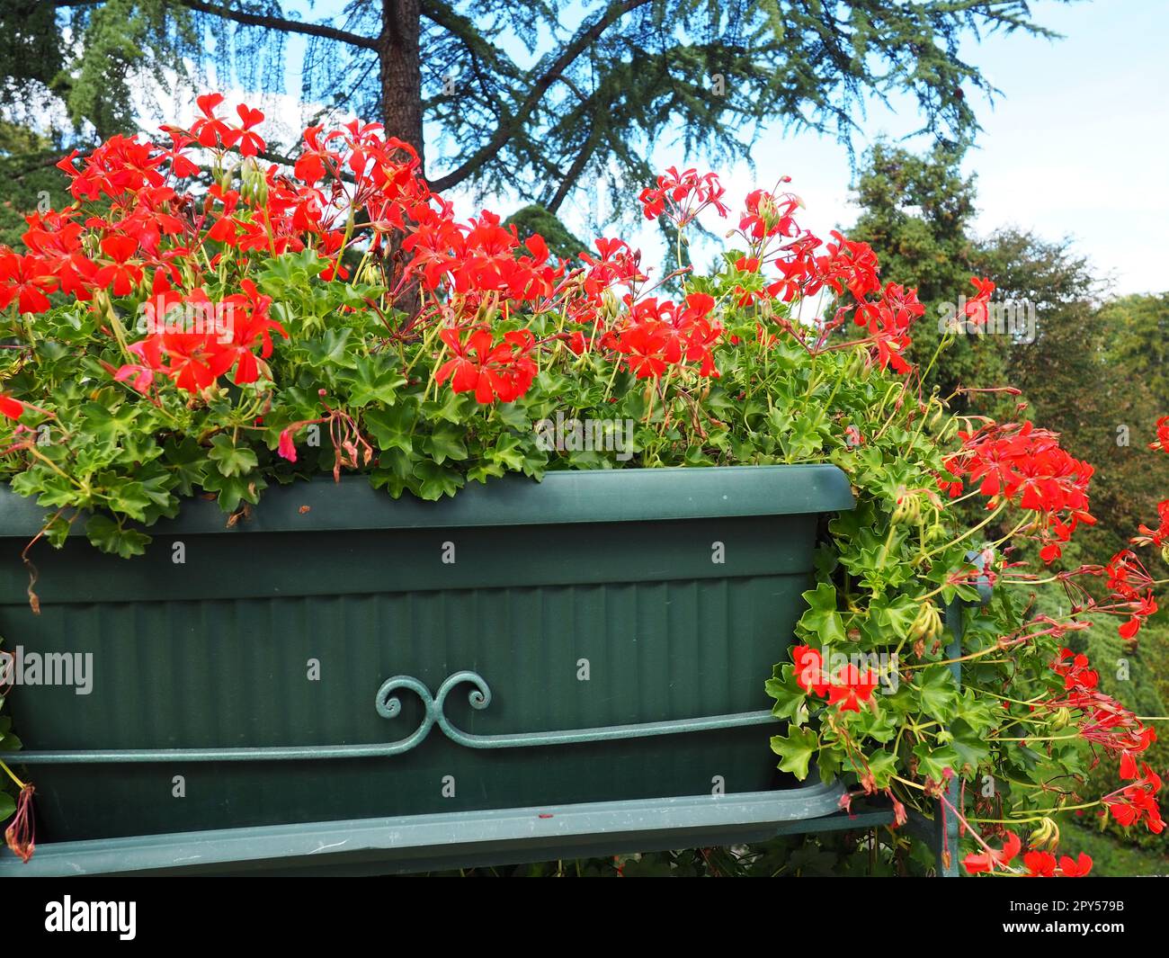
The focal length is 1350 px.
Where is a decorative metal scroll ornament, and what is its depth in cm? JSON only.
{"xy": [415, 736], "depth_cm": 82.7}
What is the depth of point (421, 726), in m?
0.831
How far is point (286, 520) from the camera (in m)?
0.802
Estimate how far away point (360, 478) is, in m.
0.814
